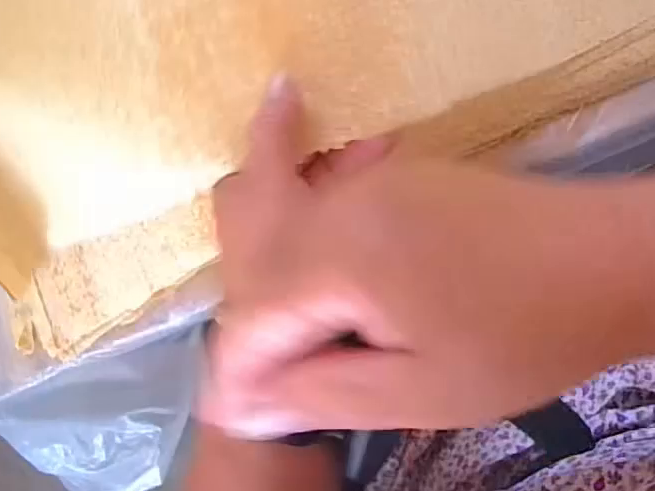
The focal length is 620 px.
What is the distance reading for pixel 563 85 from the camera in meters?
0.36

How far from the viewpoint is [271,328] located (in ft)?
0.58

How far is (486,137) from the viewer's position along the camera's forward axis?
1.248 ft

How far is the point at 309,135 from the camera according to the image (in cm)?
34.4

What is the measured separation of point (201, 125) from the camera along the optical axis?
0.33 metres

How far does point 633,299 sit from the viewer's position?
149 millimetres

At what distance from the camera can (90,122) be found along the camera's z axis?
0.34 m

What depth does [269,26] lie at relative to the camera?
356 millimetres

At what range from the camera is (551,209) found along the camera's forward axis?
16.5cm
